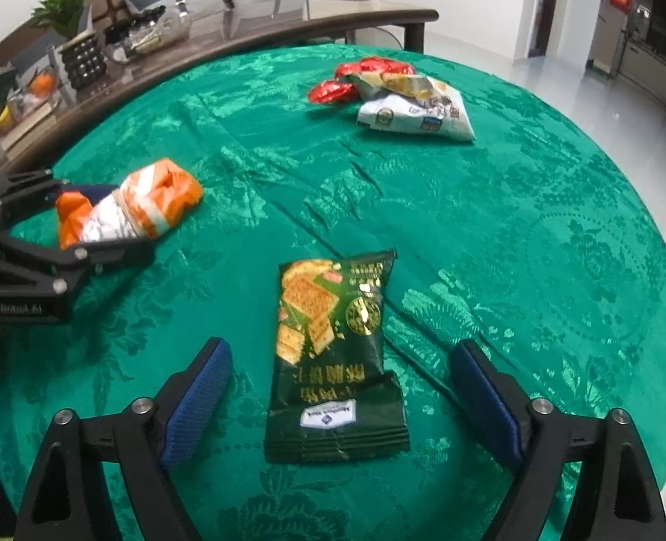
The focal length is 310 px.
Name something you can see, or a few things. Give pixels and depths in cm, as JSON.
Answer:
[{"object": "dark green cracker packet", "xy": [333, 357], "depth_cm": 11.3}, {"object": "round bench", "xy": [568, 247], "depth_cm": 15.0}]

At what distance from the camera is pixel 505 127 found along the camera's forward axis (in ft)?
0.776

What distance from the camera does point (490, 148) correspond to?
0.703 feet

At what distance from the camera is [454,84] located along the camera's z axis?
296 mm

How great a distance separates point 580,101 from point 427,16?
5.703 feet

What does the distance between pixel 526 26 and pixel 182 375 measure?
278.2 centimetres

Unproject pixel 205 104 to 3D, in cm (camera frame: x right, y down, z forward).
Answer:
(-14.4, -18.4, 28.9)

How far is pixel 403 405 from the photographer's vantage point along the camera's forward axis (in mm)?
102

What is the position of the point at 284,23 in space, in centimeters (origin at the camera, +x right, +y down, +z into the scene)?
(-10.0, -49.1, 46.5)

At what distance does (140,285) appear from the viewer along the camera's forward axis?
153 mm

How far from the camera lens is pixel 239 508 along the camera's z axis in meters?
0.090

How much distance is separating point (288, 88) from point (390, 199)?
0.692ft

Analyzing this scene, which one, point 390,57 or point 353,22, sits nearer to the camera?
point 390,57

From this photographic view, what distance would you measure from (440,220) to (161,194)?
0.546ft

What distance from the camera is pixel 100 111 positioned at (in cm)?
32.2

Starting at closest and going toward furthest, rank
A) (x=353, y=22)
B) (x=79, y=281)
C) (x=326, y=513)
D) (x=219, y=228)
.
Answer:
(x=326, y=513) < (x=79, y=281) < (x=219, y=228) < (x=353, y=22)

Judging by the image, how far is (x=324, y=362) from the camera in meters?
0.114

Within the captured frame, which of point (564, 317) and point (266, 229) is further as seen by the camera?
point (266, 229)
